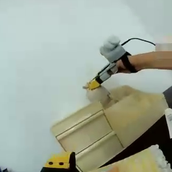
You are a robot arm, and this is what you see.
Between the cream drawer cabinet at (93, 129) and the spot at pixel (97, 110), the distance is 47 mm.
The 3D distance between the spot at pixel (123, 91) and the spot at pixel (137, 67) comes to 167 mm.
The range from the camera to the spot at pixel (51, 27) is 539 mm.
